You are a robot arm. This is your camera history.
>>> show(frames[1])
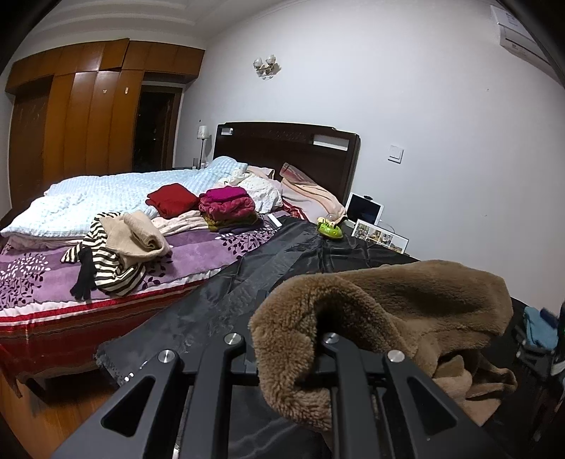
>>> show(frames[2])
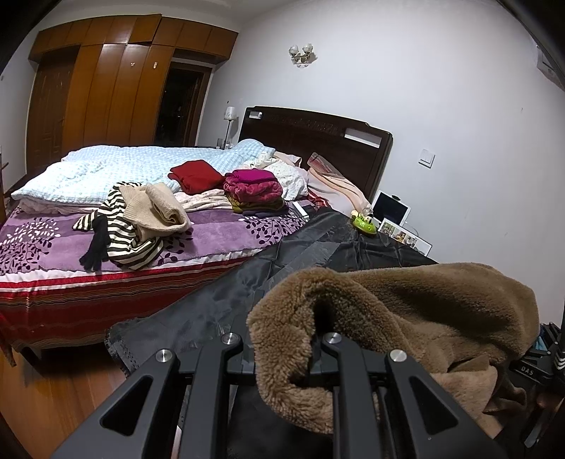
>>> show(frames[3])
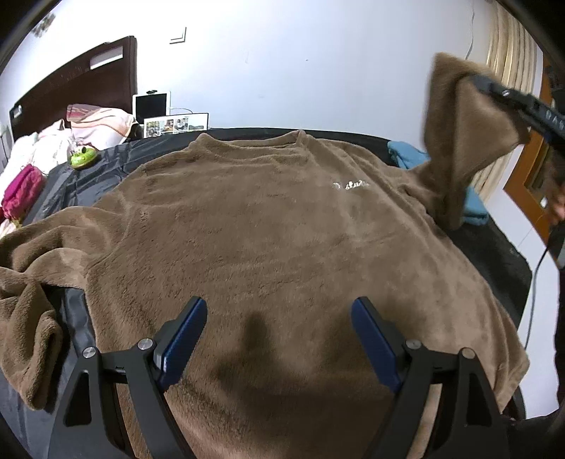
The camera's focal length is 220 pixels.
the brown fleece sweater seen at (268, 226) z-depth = 0.243 metres
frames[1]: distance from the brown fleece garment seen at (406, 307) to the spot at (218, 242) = 0.915 metres
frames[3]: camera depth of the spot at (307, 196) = 0.294 metres
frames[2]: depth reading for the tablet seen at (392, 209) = 1.049 metres
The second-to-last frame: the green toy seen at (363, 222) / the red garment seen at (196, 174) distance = 0.869 metres
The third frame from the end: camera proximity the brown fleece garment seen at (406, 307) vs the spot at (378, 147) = The brown fleece garment seen at (406, 307)
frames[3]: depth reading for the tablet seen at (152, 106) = 0.721 metres
